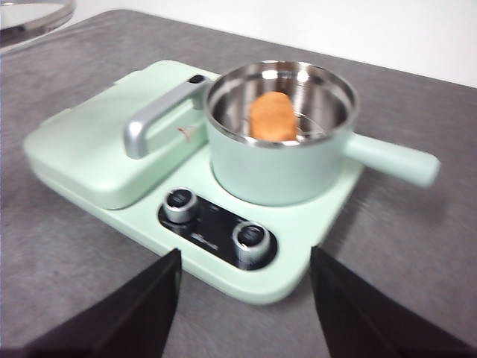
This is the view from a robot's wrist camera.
Question: Looking at this frame, how far are the fingertips from the potato seen at [272, 116]?
Answer: 22.6 centimetres

